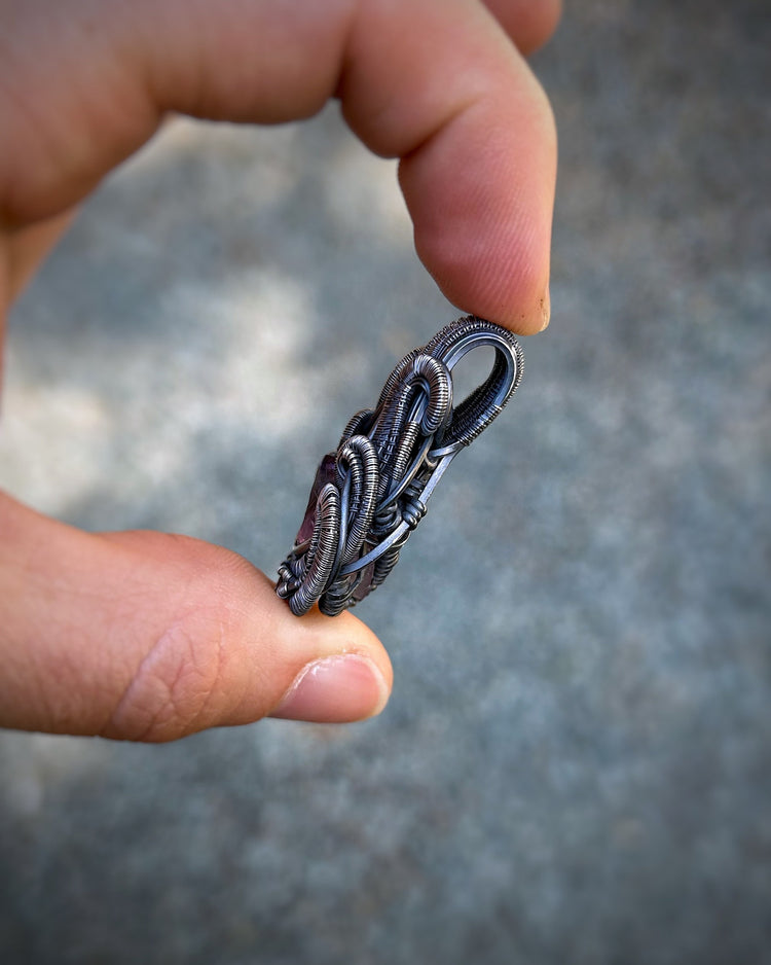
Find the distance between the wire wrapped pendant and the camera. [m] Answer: 0.147
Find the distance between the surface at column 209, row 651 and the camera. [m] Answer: 0.147
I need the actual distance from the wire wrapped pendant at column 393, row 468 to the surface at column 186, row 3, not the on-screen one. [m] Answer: 0.061
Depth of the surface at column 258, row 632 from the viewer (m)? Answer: 0.151
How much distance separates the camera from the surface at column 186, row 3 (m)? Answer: 0.163
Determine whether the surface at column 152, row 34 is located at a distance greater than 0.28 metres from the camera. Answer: No.
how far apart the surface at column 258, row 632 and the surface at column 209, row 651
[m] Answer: 0.006
